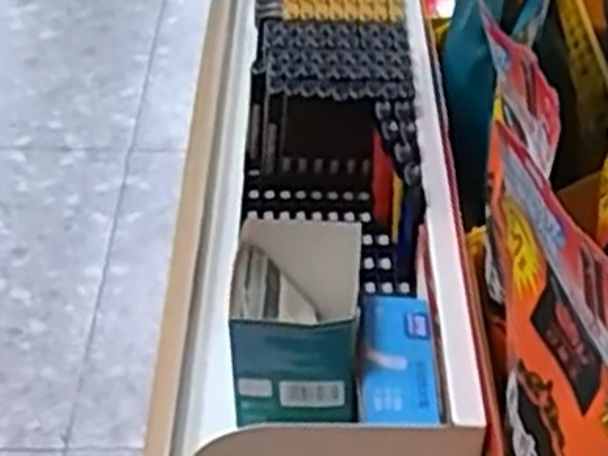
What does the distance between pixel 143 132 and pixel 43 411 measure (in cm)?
85.5

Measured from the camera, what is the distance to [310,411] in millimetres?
577

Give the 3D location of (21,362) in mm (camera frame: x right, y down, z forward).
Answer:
(-477, 227, 1797)

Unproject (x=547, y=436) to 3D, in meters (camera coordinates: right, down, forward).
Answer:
(0.105, 0.090, 0.450)

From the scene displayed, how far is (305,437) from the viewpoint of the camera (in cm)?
53.8

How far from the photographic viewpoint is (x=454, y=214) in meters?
0.672

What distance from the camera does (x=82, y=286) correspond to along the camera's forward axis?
187.1 centimetres

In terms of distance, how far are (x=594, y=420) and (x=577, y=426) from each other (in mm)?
20

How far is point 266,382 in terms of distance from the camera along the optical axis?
1.866 ft

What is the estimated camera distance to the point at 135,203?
2189mm

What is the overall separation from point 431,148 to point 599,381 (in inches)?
13.80

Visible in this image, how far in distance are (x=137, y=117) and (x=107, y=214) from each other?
0.349 metres

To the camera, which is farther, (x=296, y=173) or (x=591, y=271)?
(x=296, y=173)

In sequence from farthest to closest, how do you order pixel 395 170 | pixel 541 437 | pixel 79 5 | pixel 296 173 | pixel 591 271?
pixel 79 5 → pixel 296 173 → pixel 395 170 → pixel 541 437 → pixel 591 271

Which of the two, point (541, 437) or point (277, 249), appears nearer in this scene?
point (541, 437)

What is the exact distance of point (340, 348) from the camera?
55.4 centimetres

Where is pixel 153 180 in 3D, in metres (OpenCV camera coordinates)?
(-0.317, -0.101, 2.232)

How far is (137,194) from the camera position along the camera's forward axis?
7.271 feet

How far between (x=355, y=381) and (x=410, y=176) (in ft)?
0.541

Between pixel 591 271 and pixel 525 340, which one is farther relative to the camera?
pixel 525 340

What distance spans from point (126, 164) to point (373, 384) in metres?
1.745

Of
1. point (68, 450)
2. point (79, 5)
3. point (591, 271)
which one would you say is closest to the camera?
point (591, 271)

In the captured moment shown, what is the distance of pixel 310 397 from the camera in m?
0.574
